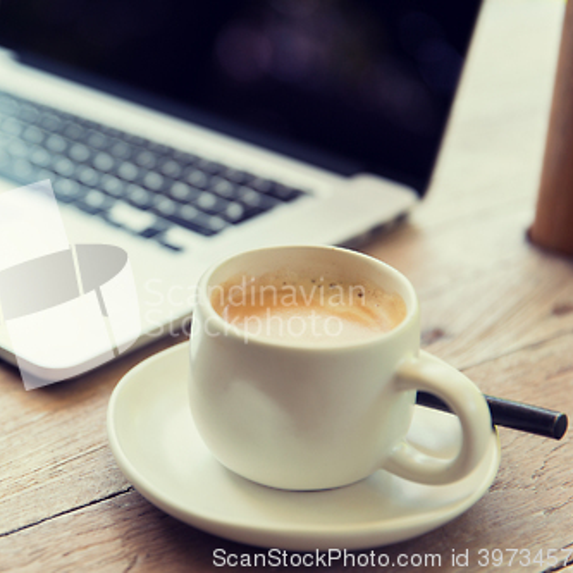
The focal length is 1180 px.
farther from camera: the white coffee cup or the laptop keyboard? laptop keyboard
Would a 200 mm slot accommodate the white coffee cup widthwise? Return a boolean. true
What's the physical length of the white saucer in millimetres? 122
Checking: how far is the white coffee cup seen at column 324, row 388 from the laptop keyboard seen at column 86, row 164 in millimetres? 300
Distance of the white saucer from the lens in millimetres? 396
